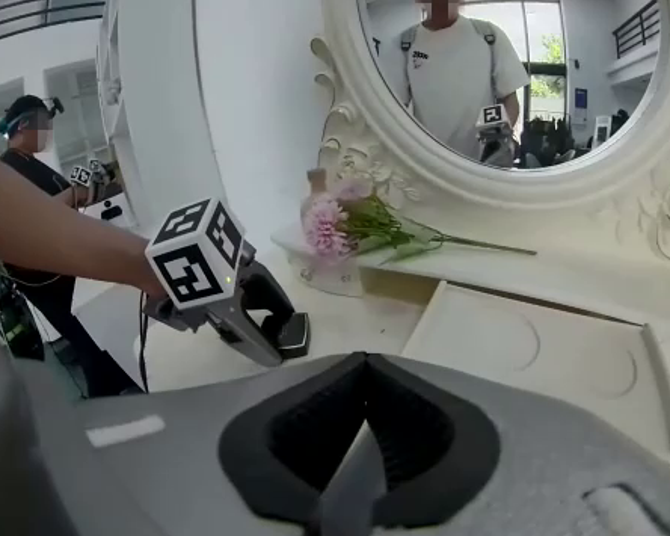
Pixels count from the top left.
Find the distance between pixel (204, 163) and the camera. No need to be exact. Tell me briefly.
69 centimeters from the camera.

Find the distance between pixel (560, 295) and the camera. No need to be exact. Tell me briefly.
17 centimeters from the camera.

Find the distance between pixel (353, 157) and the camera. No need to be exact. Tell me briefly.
35 centimeters from the camera.

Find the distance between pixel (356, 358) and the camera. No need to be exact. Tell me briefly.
11 centimeters from the camera.

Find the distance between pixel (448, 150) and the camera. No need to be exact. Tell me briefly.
27 centimeters from the camera.

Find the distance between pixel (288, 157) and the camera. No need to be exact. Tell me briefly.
49 centimeters from the camera.

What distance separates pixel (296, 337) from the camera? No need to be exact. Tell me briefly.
30 centimeters.

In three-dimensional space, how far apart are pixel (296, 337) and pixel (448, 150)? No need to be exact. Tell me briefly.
Somewhere around 34 centimeters.

